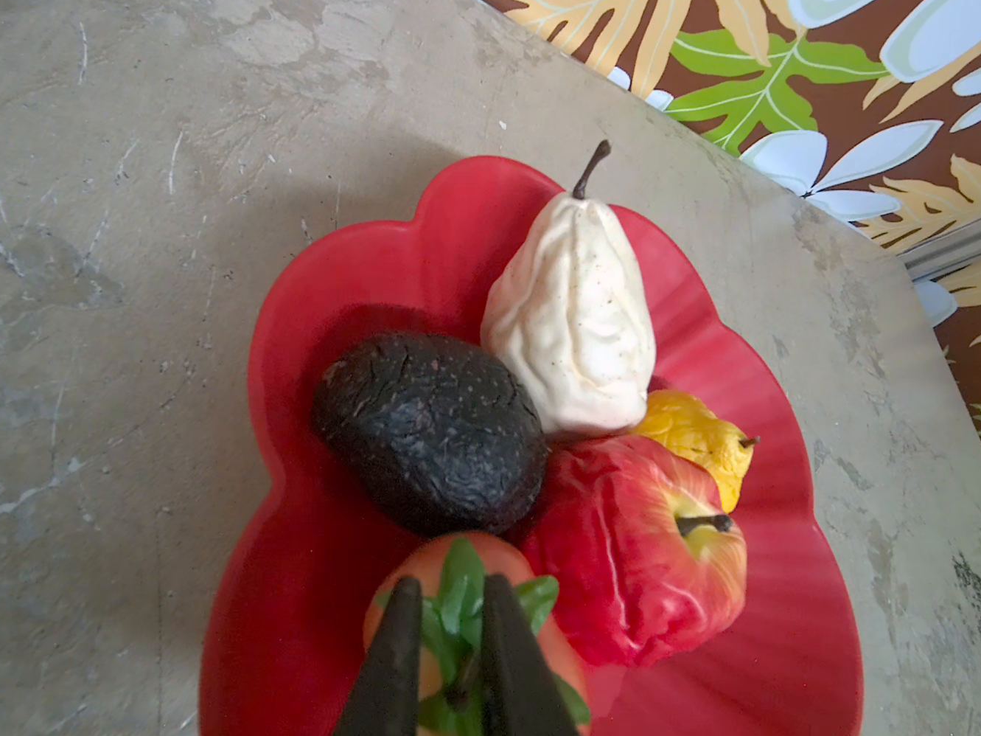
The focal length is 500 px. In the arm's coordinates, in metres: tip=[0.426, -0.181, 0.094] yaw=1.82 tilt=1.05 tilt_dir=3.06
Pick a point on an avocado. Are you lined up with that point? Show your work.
Avocado: at (421, 411)
Going straight down, the gripper lands at: (440, 612)
Error right in the image ~ 0.006 m, ignoring height (the point only appears left of the landing spot because of the viewpoint)
Error up in the image ~ 0.044 m
Image right, in the arm's axes = (cos(yaw), sin(yaw)) = (cos(1.82), sin(1.82)) = (-0.247, 0.969)
Image up, in the arm's axes = (-sin(yaw), cos(yaw)) = (-0.969, -0.247)
Move = error right * image right + error up * image up = 0.006 * (-0.247, 0.969) + 0.044 * (-0.969, -0.247) = (-0.044, -0.005) m
Goal = tip + move = (0.426, -0.181) + (-0.044, -0.005) = (0.382, -0.186) m
Length of the move = sqrt((-0.044)**2 + (-0.005)**2) = 0.044 m
Lined up (within 0.02 m)? 0.044 >= 0.02, so no
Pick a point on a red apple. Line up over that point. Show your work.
Red apple: at (638, 543)
Going straight down, the gripper lands at: (440, 612)
Error right in the image ~ 0.071 m
Error up in the image ~ 0.015 m
Image right, in the arm's axes = (cos(yaw), sin(yaw)) = (cos(1.82), sin(1.82)) = (-0.247, 0.969)
Image up, in the arm's axes = (-sin(yaw), cos(yaw)) = (-0.969, -0.247)
Move = error right * image right + error up * image up = 0.071 * (-0.247, 0.969) + 0.015 * (-0.969, -0.247) = (-0.032, 0.065) m
Goal = tip + move = (0.426, -0.181) + (-0.032, 0.065) = (0.394, -0.116) m
Length of the move = sqrt((-0.032)**2 + 0.065**2) = 0.072 m
Already lined up (within 0.02 m)? 0.072 >= 0.02, so no
